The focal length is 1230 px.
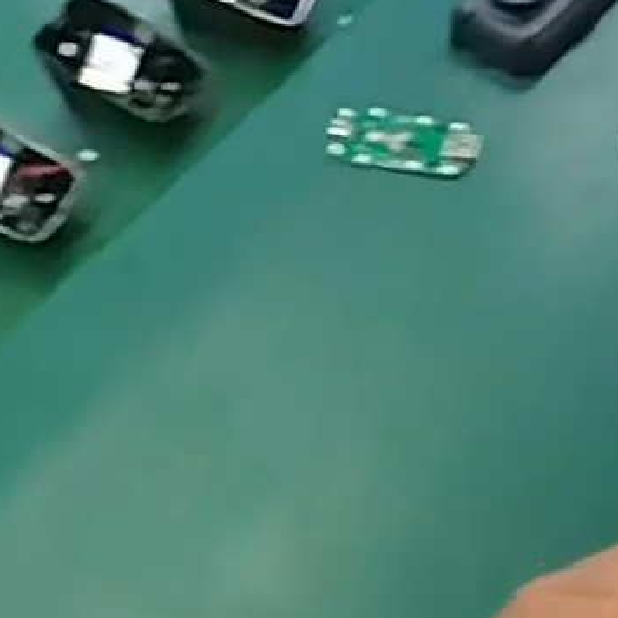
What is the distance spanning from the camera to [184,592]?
514 mm

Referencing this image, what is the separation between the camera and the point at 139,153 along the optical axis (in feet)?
1.903

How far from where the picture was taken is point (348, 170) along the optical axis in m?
0.551

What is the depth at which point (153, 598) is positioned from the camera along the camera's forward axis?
1.683ft

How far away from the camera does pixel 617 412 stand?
625 mm

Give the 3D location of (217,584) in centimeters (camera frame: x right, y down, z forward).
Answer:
(-3.8, 11.5, 51.6)

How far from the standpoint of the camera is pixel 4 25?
107.8 cm

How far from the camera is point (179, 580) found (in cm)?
51.3

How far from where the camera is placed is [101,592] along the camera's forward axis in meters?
0.510

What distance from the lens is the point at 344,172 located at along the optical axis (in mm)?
552
